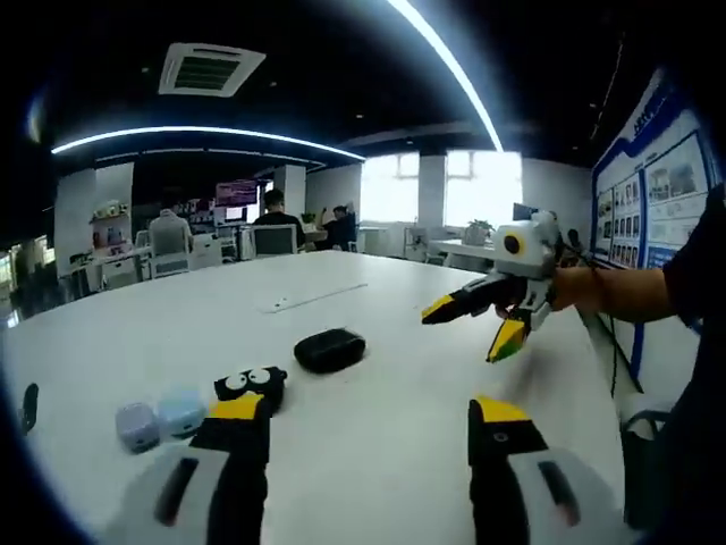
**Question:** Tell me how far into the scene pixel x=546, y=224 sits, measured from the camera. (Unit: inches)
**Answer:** Roughly 8.4 inches from the viewpoint.

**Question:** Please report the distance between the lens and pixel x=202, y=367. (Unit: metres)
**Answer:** Its depth is about 0.242 metres.

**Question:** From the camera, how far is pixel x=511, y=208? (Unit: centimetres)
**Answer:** 375.5 centimetres.

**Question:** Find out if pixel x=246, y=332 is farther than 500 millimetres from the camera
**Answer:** no

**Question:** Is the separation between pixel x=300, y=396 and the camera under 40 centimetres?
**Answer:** yes

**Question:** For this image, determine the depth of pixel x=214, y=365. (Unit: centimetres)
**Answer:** Depth: 25.1 centimetres.

